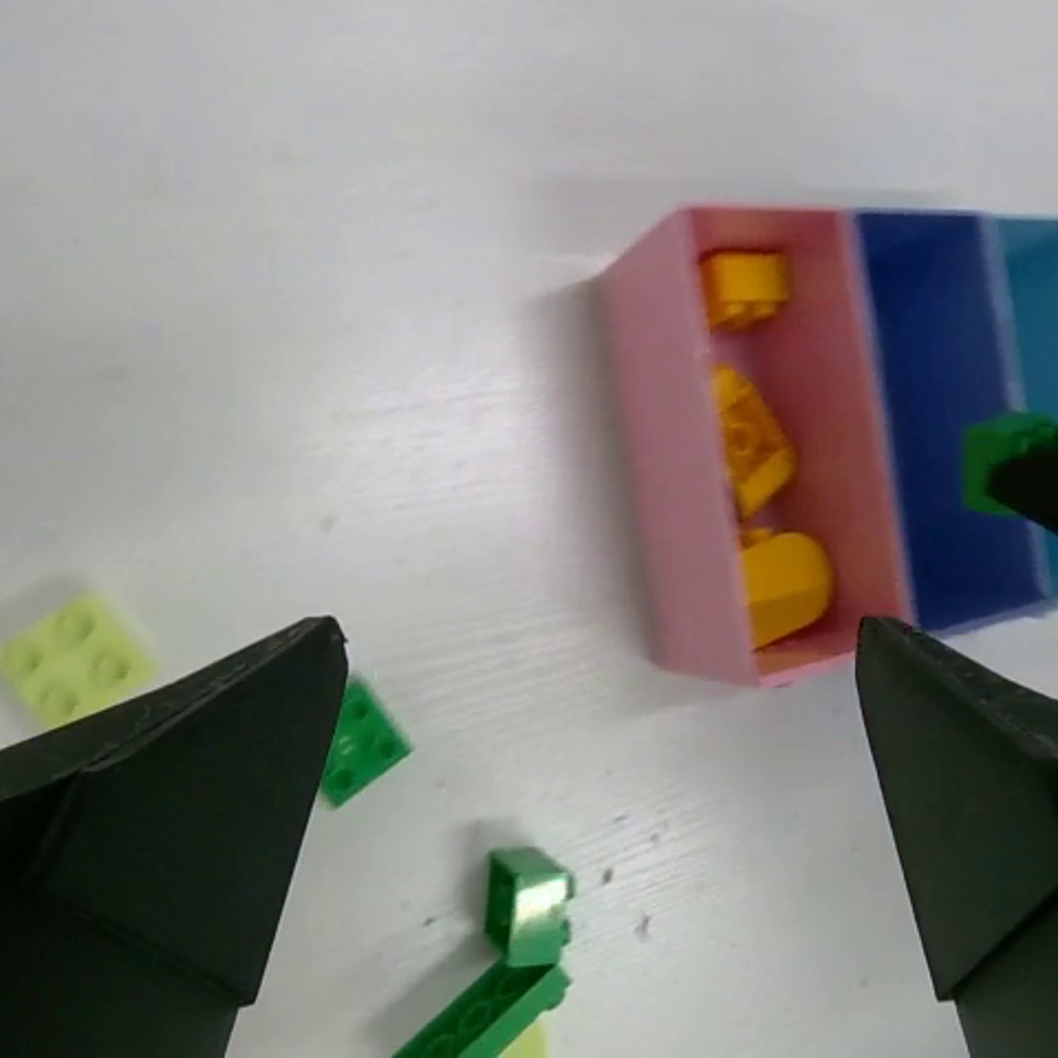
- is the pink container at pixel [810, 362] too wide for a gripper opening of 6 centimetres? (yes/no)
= yes
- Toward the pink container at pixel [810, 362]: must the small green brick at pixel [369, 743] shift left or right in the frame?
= right
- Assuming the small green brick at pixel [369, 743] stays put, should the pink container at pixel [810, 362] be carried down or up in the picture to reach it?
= down
